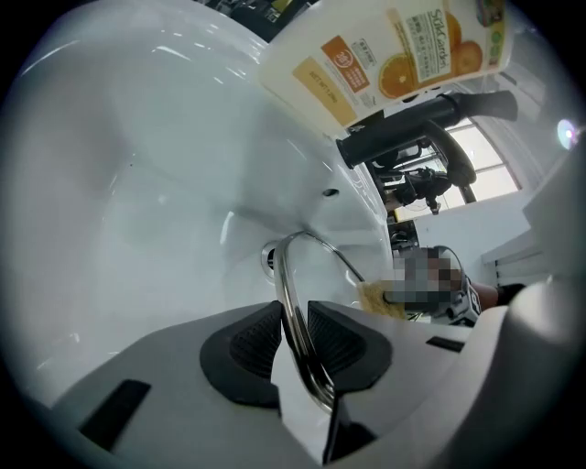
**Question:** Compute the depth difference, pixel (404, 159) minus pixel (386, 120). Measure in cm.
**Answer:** 98.7 centimeters

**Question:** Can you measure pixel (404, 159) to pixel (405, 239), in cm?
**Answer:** 168.3 centimeters

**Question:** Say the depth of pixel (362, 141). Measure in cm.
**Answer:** 13.8 centimeters

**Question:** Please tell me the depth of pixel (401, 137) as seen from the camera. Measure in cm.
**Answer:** 11.5 centimeters

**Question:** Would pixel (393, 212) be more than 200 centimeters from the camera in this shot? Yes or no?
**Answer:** yes

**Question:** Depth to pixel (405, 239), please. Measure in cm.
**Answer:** 218.9 centimeters

